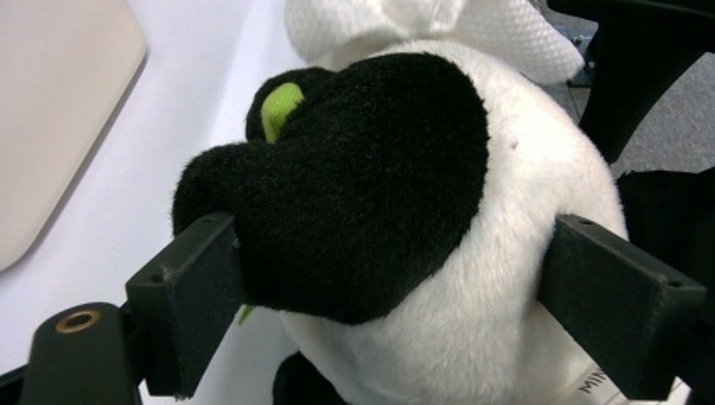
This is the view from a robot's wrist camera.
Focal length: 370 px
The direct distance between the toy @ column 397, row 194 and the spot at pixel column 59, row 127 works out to 28.0 centimeters.
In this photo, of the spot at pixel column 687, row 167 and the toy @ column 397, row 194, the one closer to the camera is the toy @ column 397, row 194.
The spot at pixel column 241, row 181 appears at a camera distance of 8.5 centimeters.
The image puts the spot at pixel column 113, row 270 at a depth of 24.2 centimeters.
